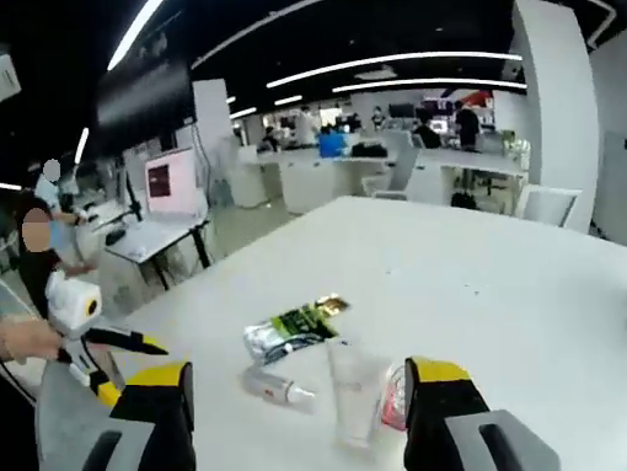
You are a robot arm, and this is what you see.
### Tell me the distance between the camera and the spot at (228,217).
3.75m

### What distance separates the spot at (355,201) from the camera?
1.23m

### Range to the spot at (488,116)?
3.70m

### Distance from camera to the spot at (304,333): does it exceed 0.3m? Yes or no?
Yes

### From where the camera stands, is the spot at (467,60) or the spot at (199,311) closer?
The spot at (199,311)

